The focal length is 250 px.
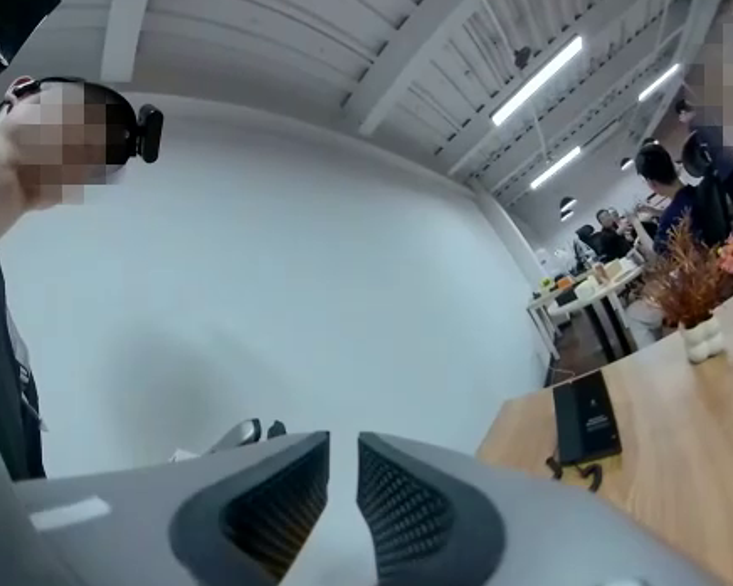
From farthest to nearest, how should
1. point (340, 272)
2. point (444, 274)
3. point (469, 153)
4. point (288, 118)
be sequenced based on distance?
point (469, 153), point (444, 274), point (288, 118), point (340, 272)

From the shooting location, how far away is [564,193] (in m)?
5.39

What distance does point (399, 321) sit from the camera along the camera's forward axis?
123.8 cm

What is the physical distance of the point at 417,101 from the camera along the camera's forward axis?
7.279 feet

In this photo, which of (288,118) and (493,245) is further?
(493,245)

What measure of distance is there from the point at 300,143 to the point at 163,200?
3.566 feet

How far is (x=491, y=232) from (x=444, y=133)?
1582mm

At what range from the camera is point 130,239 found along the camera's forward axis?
623 mm

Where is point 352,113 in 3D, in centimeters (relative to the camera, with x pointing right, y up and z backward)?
(-9.1, 148.3, -186.1)

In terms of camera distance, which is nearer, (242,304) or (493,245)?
(242,304)

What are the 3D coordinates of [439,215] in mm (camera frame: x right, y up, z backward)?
(725, 762, -2441)

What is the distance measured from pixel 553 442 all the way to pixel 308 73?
2.32 meters

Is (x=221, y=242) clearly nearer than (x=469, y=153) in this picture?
Yes

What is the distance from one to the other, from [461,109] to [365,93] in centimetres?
150.3

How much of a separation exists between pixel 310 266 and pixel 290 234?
179mm

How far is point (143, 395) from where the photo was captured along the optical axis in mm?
474

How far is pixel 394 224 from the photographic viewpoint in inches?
68.42

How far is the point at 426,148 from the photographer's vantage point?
2992 mm

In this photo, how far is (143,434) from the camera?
0.43m

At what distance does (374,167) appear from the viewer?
208.6cm

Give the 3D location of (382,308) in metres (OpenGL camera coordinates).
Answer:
(0.077, -0.072, -1.211)

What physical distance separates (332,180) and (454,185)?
7.854ft

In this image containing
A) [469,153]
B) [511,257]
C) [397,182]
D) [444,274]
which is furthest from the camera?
[511,257]
